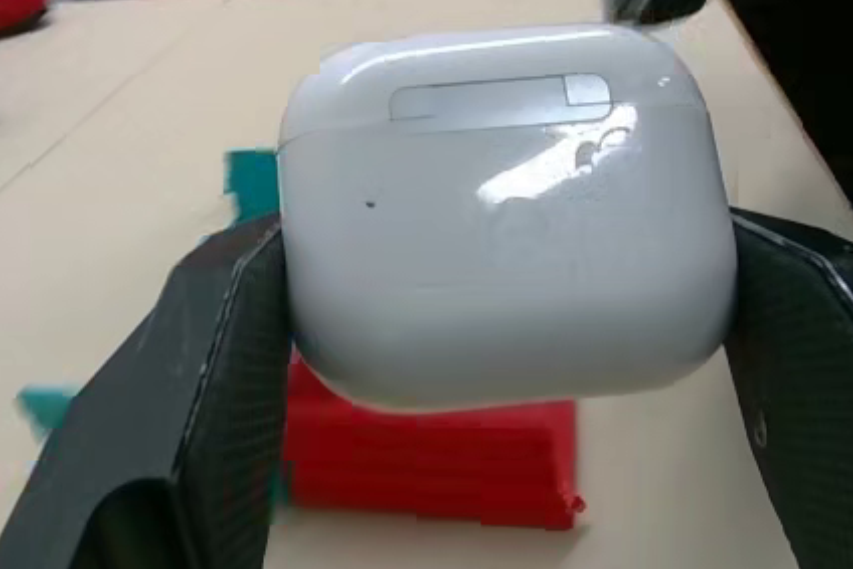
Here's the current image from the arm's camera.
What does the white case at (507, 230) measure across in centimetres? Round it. 5
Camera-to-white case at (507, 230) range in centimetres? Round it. 9
